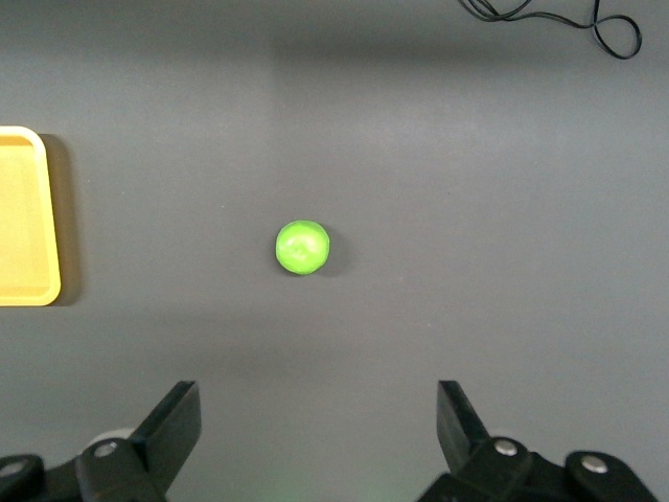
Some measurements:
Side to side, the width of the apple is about 0.076 m.
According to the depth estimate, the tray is 0.621 m from the camera.
